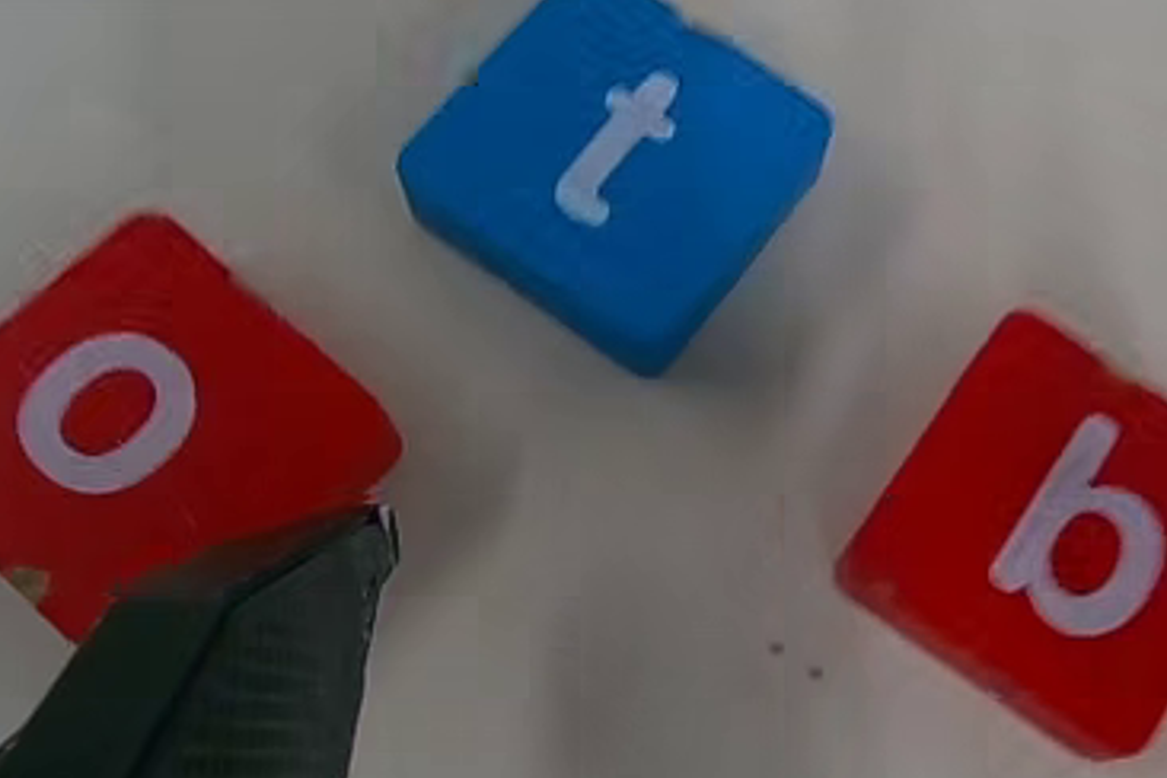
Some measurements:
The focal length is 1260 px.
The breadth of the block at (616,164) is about 3.4 cm.
